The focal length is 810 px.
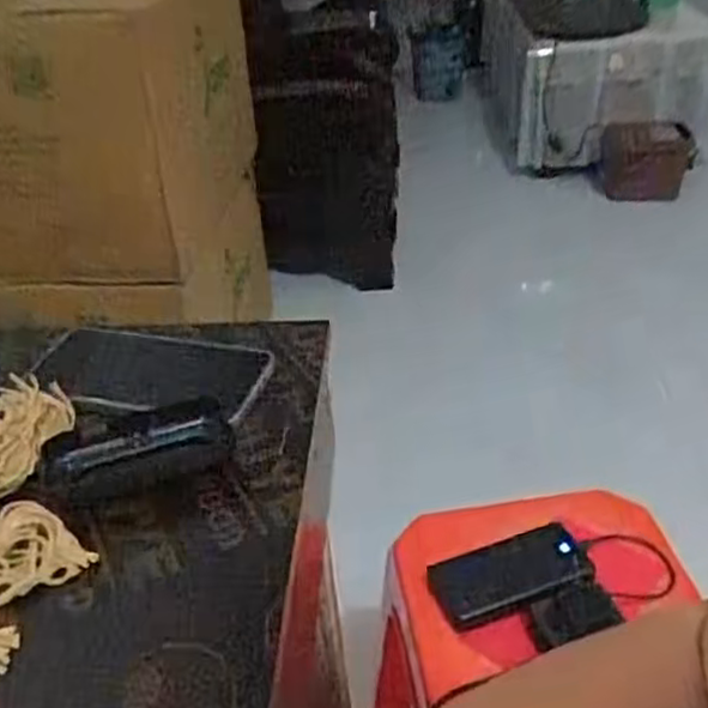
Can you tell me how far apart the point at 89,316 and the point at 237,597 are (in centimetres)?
109.2

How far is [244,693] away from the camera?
0.371 meters

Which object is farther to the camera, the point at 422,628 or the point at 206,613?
the point at 422,628

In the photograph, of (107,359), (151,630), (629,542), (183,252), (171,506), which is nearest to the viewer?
(151,630)

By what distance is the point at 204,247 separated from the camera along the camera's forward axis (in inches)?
57.70

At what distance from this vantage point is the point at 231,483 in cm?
47.5

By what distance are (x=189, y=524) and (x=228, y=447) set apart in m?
0.060

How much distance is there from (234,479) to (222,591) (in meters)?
0.076

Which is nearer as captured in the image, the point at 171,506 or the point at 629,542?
the point at 171,506

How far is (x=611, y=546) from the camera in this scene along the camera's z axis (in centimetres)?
84.6

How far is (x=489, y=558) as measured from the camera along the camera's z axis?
32.94 inches

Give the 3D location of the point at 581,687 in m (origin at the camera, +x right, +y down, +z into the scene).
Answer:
(0.100, 0.146, 0.358)

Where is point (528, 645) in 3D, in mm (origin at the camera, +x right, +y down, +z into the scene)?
(166, 277, 776)

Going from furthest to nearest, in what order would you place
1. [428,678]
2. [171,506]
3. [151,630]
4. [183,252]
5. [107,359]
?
[183,252] → [428,678] → [107,359] → [171,506] → [151,630]

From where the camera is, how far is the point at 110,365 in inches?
21.82

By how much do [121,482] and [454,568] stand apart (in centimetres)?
45.3

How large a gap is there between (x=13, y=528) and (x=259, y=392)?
178mm

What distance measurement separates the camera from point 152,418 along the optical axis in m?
0.518

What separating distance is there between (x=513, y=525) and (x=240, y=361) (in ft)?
1.461

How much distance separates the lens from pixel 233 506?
0.460 metres

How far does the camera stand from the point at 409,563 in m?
0.871

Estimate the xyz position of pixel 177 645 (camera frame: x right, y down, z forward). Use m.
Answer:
(-0.085, 0.140, 0.389)

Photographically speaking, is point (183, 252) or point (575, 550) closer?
point (575, 550)
